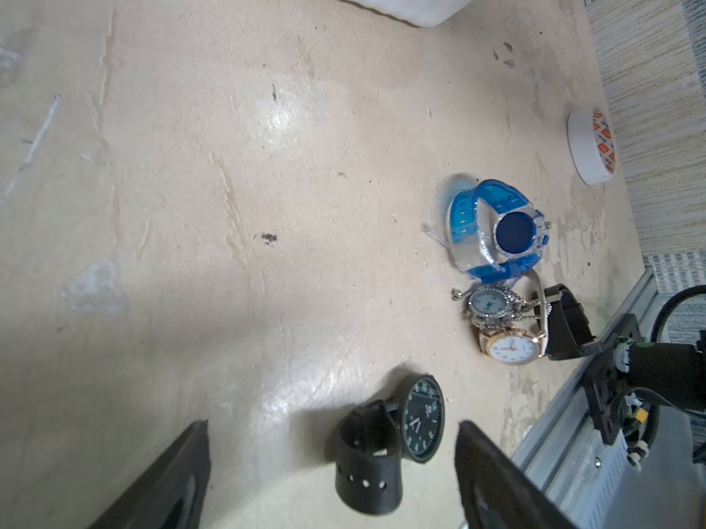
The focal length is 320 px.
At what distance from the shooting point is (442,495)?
186mm

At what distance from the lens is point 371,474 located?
117 mm

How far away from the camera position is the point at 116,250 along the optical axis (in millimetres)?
100

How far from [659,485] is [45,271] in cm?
63.4

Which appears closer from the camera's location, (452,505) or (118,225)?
(118,225)

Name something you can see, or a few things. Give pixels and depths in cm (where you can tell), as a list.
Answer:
- table (188, 225): 11.5 cm
- black watch (391, 441)

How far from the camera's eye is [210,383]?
4.52 inches

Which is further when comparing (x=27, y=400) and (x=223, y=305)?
(x=223, y=305)

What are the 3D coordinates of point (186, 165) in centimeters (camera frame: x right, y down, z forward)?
(-6.3, -3.5, 11.7)

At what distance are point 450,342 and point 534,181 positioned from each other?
19.9 centimetres

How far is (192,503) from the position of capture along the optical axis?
0.079 meters

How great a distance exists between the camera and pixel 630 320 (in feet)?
1.404

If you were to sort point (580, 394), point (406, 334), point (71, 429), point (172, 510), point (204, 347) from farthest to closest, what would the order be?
1. point (580, 394)
2. point (406, 334)
3. point (204, 347)
4. point (71, 429)
5. point (172, 510)

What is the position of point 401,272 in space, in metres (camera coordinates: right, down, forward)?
(0.026, 0.004, 0.184)

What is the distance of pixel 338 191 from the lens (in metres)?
0.162

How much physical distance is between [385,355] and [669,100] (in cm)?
64.7

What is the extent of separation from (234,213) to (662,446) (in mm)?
612

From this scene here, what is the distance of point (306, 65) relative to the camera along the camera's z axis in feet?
0.518
